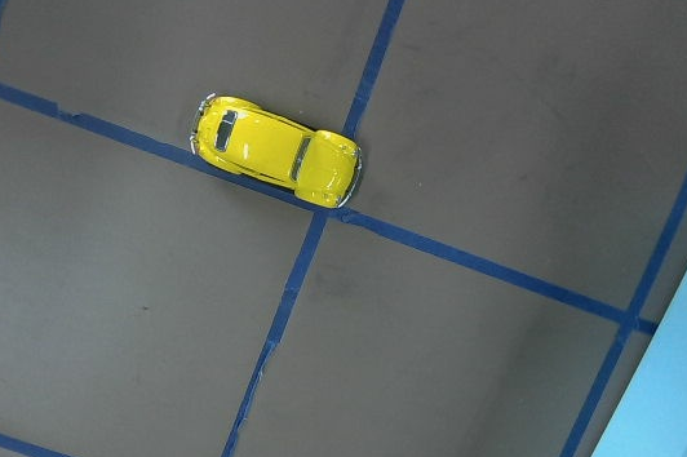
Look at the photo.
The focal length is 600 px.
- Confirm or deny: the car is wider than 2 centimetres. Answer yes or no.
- Yes.
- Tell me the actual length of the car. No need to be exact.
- ~11 centimetres.
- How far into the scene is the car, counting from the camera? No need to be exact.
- ~37 centimetres.
